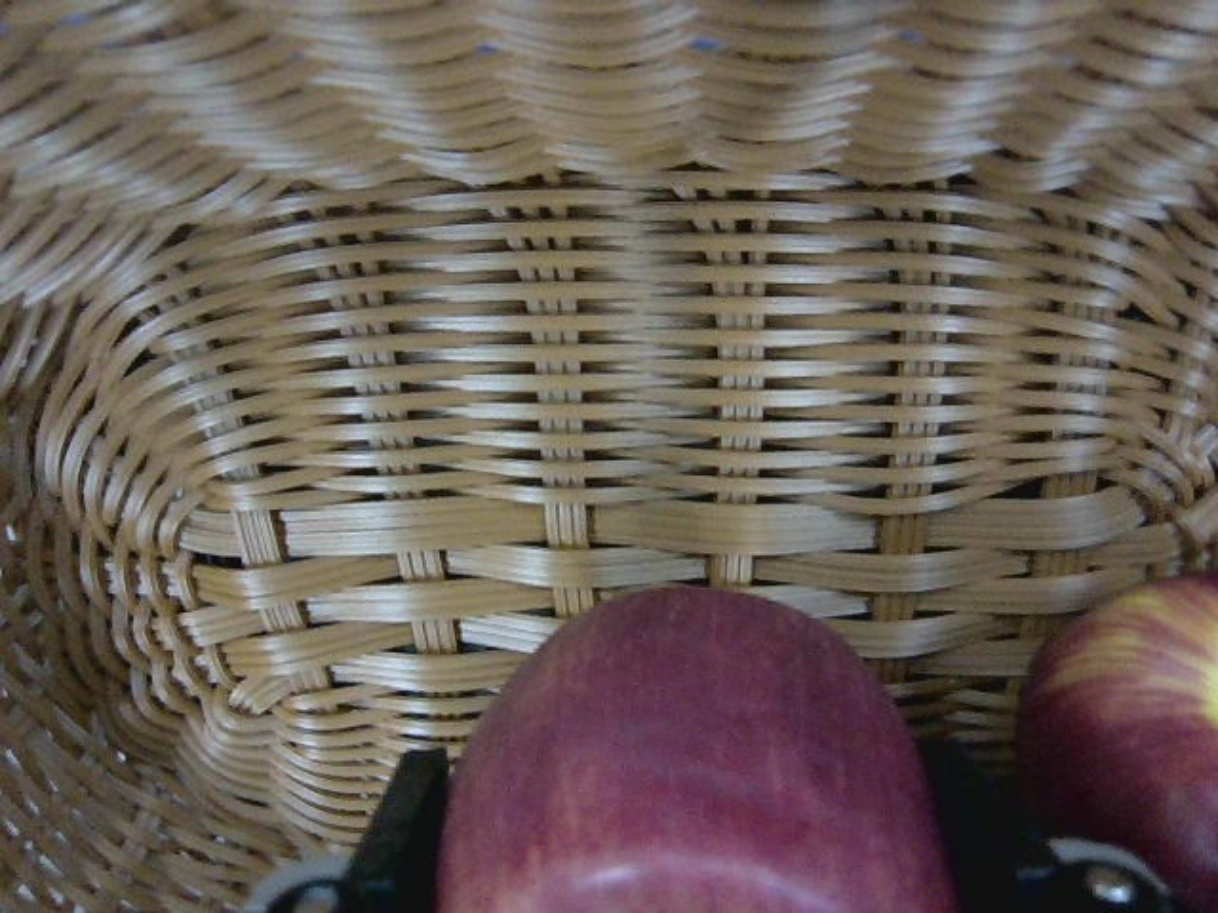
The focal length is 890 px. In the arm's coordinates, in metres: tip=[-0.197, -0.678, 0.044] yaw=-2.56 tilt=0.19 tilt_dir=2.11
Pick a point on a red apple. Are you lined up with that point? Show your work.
Red apple: pixel (695, 752)
Spot straight below the gripper: (668, 679)
Error right in the picture ≈ 0.000 m
Error up in the picture ≈ 0.032 m, after correcting for the viewing angle (in raw pixels, the point is below the landing spot)
Picture right, in the arm's axes = (cos(yaw), sin(yaw)) = (cos(-2.56), sin(-2.56)) = (-0.836, -0.549)
Picture up, in the arm's axes = (-sin(yaw), cos(yaw)) = (0.549, -0.836)
Move = error right · picture right + error up · picture up = 0.000 · (-0.836, -0.549) + 0.032 · (0.549, -0.836) = (0.018, -0.027) m
Goal = tip + move = (-0.197, -0.678) + (0.018, -0.027) = (-0.179, -0.705) m
Distance to move = √(0.018² + (-0.027)²) = 0.032 m
Lined up (within 0.02 m)? 0.032 ≥ 0.02, so no
